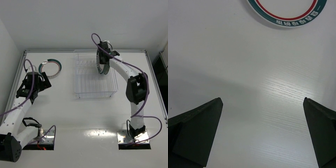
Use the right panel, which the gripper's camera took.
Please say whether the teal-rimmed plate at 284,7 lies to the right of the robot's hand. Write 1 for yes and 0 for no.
1
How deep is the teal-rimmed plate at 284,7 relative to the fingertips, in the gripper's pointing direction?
251 millimeters.
